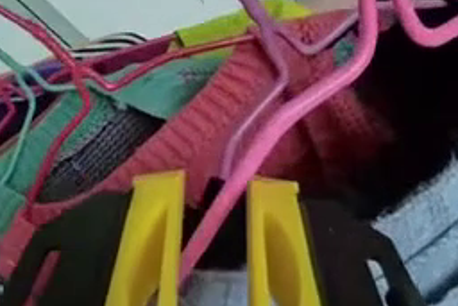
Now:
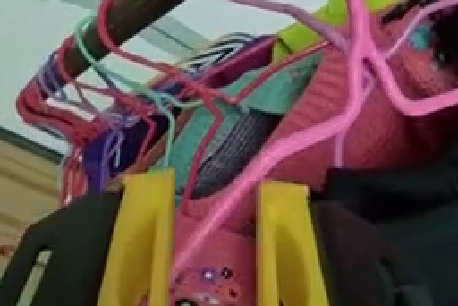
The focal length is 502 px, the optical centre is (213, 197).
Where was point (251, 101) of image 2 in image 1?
[130, 96]
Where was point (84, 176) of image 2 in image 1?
out of view
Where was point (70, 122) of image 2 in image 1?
out of view
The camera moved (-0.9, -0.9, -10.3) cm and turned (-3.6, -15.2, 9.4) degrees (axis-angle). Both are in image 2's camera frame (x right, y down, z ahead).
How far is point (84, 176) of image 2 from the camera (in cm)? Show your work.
In image 1: out of view, so can't triangulate
Depth ≈ 95.1 cm
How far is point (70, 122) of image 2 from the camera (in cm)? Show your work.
In image 1: out of view, so can't triangulate
Depth ≈ 97.9 cm
